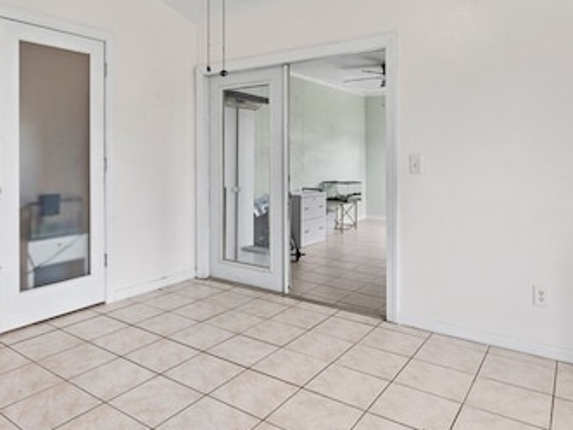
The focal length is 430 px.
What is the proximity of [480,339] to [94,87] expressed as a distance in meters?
3.43

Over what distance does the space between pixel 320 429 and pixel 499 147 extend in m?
2.05

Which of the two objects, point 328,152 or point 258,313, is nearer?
point 258,313

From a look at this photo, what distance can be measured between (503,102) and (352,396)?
2.03m

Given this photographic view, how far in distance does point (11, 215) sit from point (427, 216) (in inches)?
117

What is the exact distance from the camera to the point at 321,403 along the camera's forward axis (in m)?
2.36

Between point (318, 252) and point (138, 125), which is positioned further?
point (318, 252)

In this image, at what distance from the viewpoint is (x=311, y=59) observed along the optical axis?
3582 mm

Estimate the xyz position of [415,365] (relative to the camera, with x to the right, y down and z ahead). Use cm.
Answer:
(75, 88, 282)

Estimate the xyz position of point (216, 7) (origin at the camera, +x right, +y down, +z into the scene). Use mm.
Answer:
(-671, -1974, 3808)

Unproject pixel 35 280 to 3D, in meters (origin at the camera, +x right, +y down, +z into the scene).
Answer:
(-1.91, 0.48, 3.18)

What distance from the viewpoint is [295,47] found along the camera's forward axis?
11.8ft

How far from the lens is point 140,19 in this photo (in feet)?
11.8

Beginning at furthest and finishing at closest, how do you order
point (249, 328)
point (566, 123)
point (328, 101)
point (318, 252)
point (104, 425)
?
point (328, 101), point (318, 252), point (249, 328), point (566, 123), point (104, 425)

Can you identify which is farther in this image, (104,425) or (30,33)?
(30,33)

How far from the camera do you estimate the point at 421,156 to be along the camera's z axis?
3.19 m

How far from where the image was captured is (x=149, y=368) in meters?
2.64

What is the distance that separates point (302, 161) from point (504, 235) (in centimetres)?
436

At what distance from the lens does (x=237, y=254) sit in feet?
14.5

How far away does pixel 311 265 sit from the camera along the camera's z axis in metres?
5.22

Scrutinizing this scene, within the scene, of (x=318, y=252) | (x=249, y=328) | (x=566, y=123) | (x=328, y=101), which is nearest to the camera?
(x=566, y=123)

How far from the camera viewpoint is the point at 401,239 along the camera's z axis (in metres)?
3.34

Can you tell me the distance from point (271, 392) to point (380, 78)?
572 centimetres
